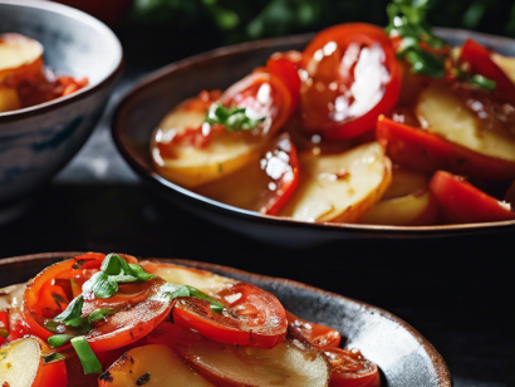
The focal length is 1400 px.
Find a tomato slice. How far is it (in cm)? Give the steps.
Position in the image: (348, 81)
Opposite edges: (325, 138), (371, 25)
Apparent size = √((371 − 325)² + (138 − 25)²) = 122 px
Actual size ≈ 4.9 cm
Distance from the camera = focal length × actual size ÷ apparent size = 1400 × 4.9 ÷ 122 = 56.2 cm
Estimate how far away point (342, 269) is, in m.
0.518
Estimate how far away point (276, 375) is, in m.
0.427
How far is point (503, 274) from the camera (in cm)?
51.2
